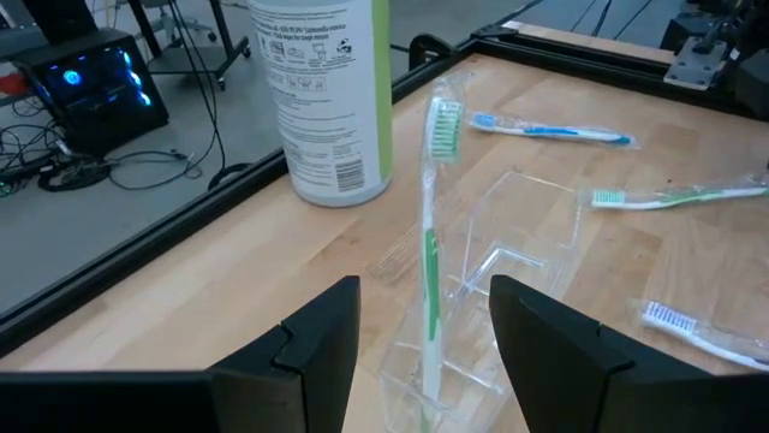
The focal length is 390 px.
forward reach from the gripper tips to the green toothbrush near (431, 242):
9 centimeters
